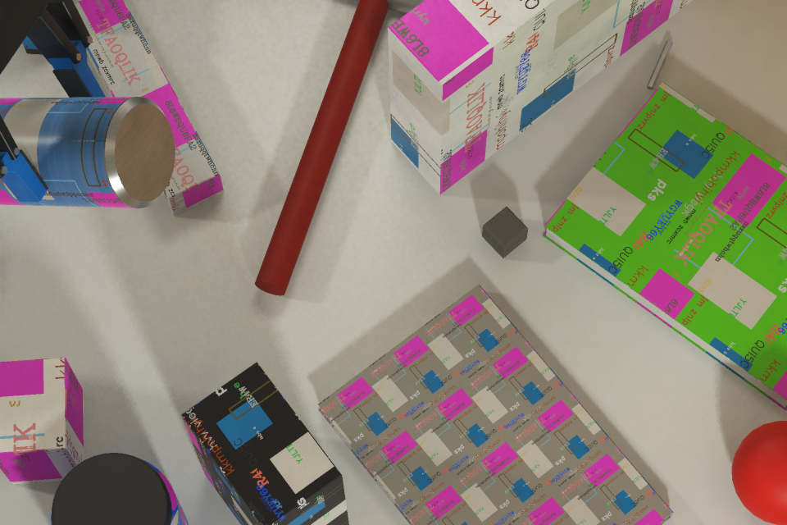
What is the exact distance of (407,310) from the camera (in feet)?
4.973

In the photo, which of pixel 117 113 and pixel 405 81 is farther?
pixel 405 81

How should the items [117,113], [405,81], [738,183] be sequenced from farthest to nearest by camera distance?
[738,183] → [405,81] → [117,113]

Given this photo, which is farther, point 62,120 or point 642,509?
point 642,509

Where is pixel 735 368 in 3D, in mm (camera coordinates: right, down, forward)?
(260, 81, 1489)

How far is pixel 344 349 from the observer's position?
1.505 m

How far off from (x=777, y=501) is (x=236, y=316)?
432 millimetres

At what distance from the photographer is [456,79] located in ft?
4.515

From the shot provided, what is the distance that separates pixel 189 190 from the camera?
1.517 m

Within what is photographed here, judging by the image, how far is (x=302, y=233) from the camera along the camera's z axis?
59.80 inches

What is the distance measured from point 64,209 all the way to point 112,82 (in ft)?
0.352

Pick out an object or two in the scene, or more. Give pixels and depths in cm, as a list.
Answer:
- book (484,431): 146.4 cm

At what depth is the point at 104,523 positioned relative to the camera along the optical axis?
1350mm

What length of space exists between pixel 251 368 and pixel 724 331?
0.380m

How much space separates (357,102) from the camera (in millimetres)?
1580

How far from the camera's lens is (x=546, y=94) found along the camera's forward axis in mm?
1538

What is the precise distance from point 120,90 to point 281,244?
180mm

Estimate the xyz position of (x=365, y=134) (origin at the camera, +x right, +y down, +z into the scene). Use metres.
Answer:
(-0.023, -0.102, 1.570)
